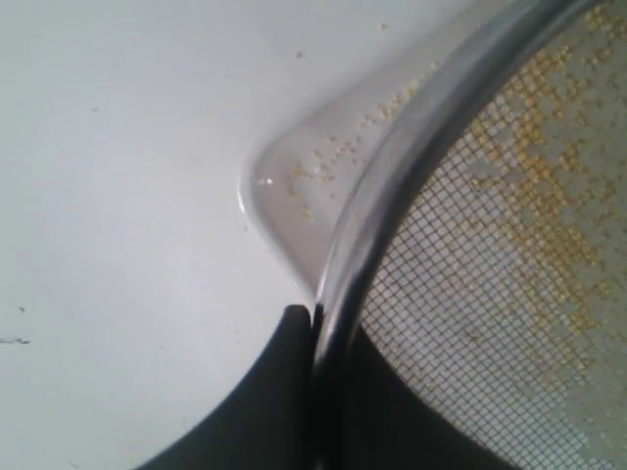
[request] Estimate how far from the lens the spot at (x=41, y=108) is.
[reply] Approx. 19.3 cm
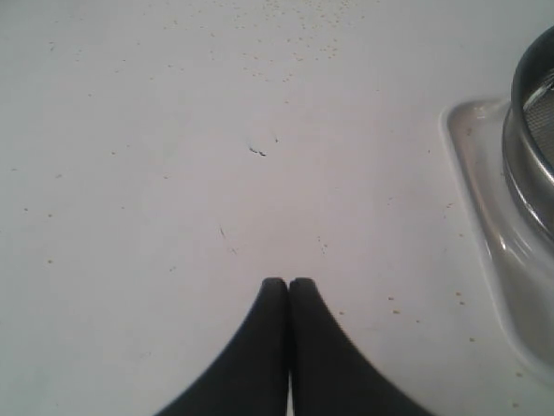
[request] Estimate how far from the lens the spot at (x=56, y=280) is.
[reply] Approx. 26.3 cm
